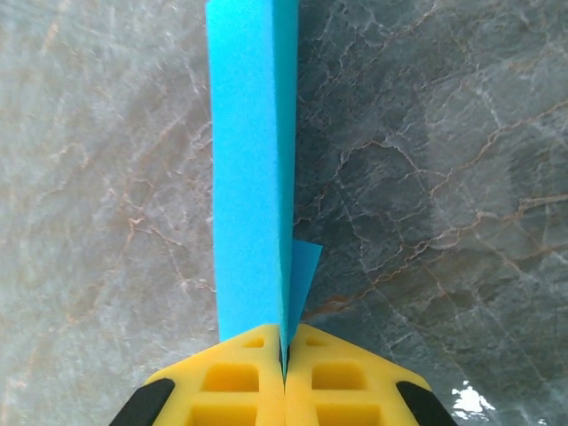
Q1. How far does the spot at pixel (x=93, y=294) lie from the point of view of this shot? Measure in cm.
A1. 23.5 centimetres

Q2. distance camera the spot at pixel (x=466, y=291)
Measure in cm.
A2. 9.6 centimetres

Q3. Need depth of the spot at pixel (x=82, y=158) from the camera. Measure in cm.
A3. 23.0 centimetres

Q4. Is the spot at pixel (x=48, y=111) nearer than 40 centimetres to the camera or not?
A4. yes

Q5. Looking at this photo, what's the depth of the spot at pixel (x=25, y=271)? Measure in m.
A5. 0.317 metres

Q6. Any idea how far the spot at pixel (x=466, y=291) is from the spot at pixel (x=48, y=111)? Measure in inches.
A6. 11.6 inches

